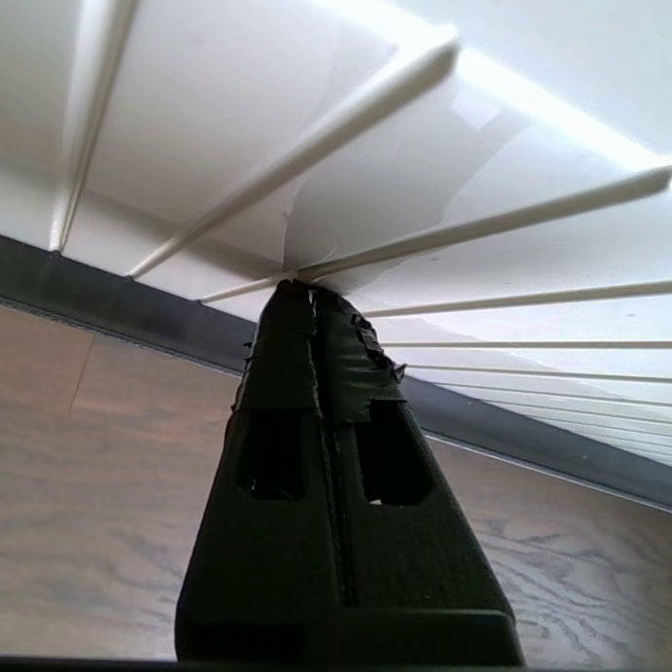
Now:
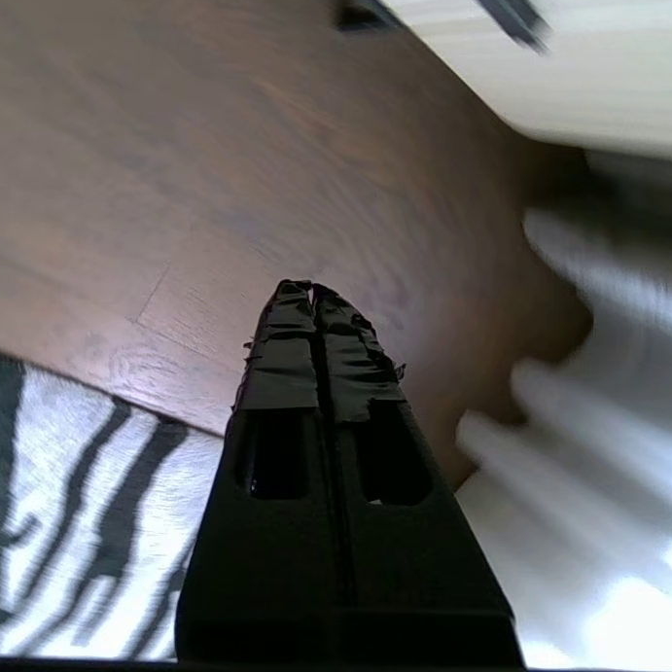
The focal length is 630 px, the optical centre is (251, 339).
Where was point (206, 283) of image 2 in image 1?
out of view
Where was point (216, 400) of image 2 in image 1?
out of view
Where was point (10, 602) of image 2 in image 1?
out of view
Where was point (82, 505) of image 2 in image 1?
out of view
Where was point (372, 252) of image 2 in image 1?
[581, 628]
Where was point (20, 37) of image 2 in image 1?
[170, 541]
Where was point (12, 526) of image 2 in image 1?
out of view
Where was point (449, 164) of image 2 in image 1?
[636, 502]
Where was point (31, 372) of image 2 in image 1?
out of view
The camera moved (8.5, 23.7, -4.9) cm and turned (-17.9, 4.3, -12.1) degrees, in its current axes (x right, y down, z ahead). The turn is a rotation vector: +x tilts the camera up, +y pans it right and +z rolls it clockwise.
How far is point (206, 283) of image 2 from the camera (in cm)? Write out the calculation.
Same point in image 1: out of view, so can't triangulate
Depth ≈ 67.5 cm
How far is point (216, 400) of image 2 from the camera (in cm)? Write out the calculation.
Same point in image 1: out of view, so can't triangulate
Depth ≈ 72.5 cm
